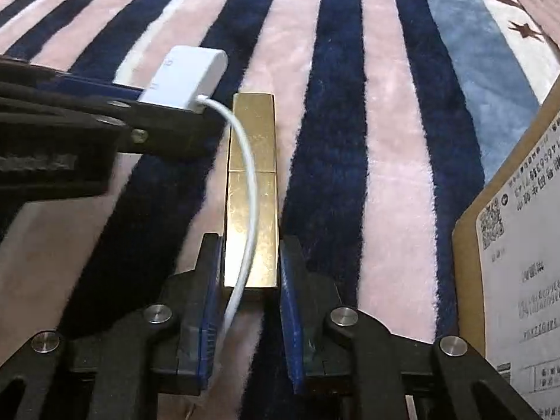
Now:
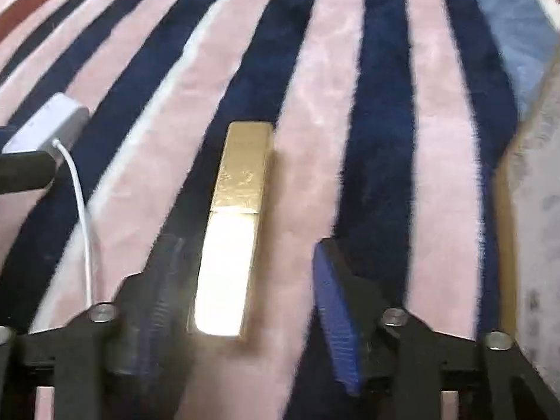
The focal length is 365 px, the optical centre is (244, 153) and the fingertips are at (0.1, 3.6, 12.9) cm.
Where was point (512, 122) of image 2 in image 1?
[476, 168]
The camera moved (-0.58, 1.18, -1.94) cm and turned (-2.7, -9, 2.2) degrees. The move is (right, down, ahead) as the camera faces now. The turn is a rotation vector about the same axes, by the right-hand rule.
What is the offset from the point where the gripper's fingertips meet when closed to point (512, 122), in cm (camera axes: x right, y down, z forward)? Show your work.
Match in image 1: (476, 168)
Lens distortion: too large to triangulate
Depth ≈ 15.1 cm
Right of the camera ≈ 13.9 cm
Down from the camera ≈ -1.6 cm
Offset = (right, down, depth) − fingertips = (13.9, -1.6, 15.1) − (0.1, 3.6, 12.9) = (13.8, -5.2, 2.2) cm
Between the fingers? no
